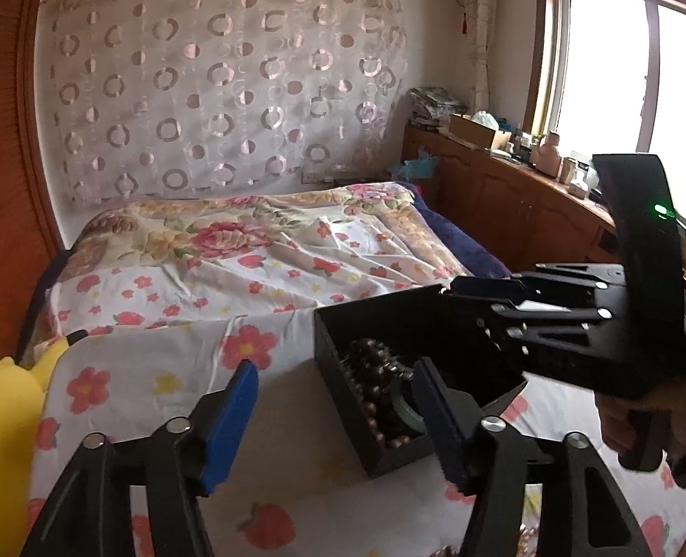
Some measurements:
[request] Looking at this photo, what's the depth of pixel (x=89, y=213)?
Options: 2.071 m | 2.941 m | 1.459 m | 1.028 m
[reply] 1.459 m
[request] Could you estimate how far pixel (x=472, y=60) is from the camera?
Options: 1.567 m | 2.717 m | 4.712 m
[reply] 1.567 m
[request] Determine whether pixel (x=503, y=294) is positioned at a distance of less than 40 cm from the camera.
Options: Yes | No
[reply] Yes
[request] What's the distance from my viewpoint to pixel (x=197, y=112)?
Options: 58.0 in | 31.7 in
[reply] 58.0 in
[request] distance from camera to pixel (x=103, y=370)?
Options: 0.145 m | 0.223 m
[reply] 0.223 m
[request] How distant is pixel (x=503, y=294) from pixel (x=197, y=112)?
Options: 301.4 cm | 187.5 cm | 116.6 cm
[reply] 187.5 cm
